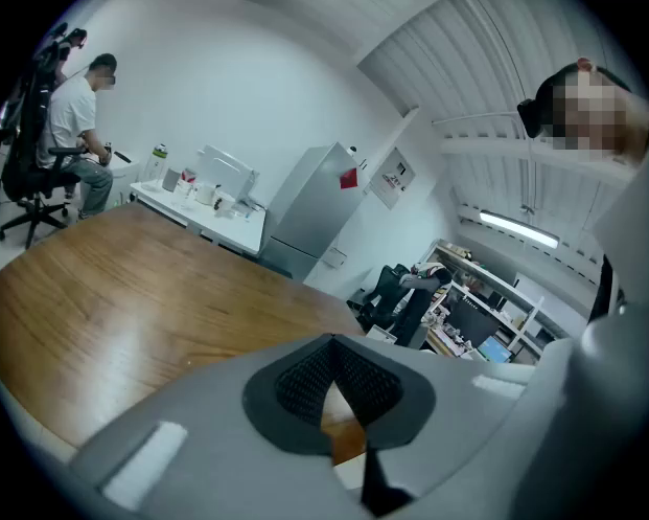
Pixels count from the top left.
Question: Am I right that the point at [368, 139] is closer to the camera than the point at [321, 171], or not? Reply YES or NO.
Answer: NO

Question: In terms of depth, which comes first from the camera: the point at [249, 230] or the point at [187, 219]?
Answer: The point at [187, 219]

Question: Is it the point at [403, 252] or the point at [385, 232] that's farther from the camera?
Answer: The point at [403, 252]

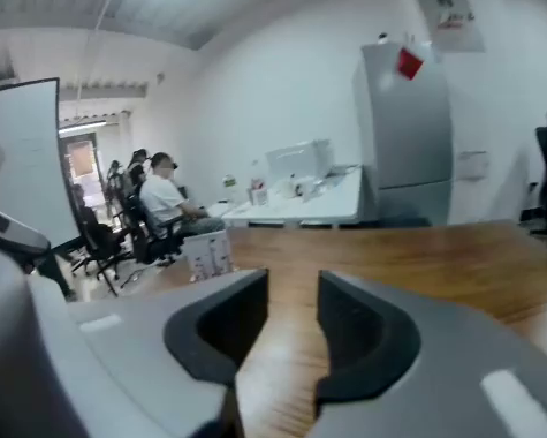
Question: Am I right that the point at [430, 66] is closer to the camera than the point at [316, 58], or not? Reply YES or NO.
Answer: YES

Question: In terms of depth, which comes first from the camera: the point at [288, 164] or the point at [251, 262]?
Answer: The point at [251, 262]

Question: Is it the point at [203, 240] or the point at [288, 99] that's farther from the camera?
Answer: The point at [288, 99]

